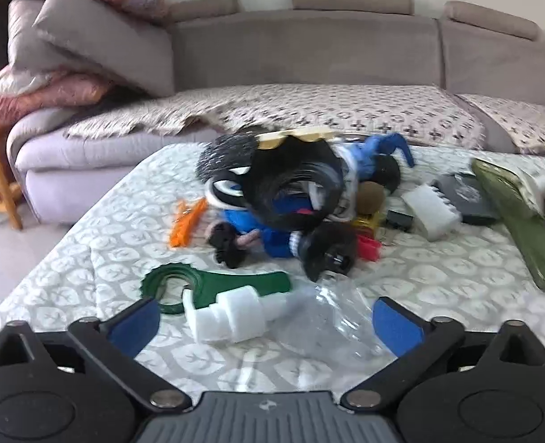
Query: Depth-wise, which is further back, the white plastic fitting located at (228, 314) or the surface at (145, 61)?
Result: the surface at (145, 61)
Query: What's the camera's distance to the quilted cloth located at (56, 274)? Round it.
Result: 20 centimetres
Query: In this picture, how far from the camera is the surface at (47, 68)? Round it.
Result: 81 centimetres
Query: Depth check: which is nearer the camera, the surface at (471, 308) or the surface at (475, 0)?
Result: the surface at (471, 308)
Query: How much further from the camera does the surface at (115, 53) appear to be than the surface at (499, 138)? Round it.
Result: 22 centimetres
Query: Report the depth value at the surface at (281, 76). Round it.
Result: 128 centimetres
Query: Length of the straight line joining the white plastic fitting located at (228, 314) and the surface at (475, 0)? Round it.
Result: 171 centimetres
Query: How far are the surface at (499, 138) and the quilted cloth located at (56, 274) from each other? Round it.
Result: 95 centimetres
